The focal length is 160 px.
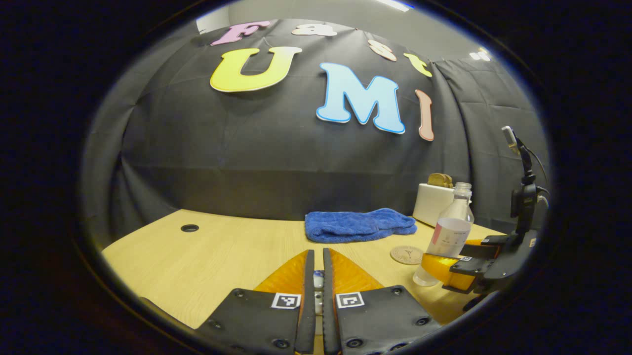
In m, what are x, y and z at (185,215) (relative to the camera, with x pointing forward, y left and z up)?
(0.401, 0.462, -0.131)

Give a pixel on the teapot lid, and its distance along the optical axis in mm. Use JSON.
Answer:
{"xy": [318, 280], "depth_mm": 93}

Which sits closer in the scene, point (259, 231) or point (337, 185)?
point (259, 231)

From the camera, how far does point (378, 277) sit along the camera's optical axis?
219 mm

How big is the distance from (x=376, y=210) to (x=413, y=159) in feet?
0.941

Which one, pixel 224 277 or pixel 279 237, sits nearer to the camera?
pixel 224 277

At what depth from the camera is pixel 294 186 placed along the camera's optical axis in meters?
0.498

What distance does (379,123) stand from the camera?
1.669 ft

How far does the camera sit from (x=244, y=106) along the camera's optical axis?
0.424m

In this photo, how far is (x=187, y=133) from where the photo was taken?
15.20 inches

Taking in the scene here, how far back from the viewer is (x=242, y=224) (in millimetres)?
437

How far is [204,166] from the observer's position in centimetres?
42.8

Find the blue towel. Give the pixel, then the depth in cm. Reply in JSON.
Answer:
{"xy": [359, 225], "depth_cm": 42.5}

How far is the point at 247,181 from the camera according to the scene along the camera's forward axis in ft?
1.530

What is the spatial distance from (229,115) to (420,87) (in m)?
0.872

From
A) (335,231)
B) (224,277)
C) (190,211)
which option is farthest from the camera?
(190,211)

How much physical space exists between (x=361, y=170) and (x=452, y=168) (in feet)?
1.889

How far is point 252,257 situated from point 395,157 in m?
0.583

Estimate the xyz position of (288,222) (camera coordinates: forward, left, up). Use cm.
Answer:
(50.5, 9.7, -15.0)
